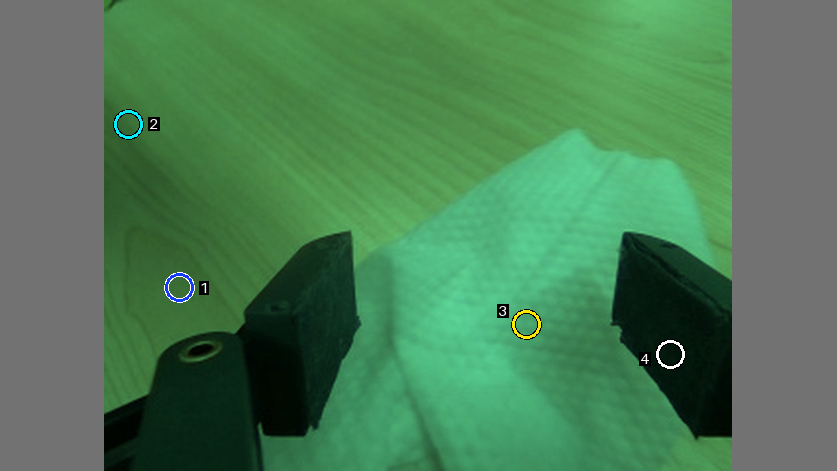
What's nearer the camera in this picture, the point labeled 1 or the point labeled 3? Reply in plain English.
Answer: The nearer to the camera, of the point labeled 1 and the point labeled 3, is the point labeled 3.
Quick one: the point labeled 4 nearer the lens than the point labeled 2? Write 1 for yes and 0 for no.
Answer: 1
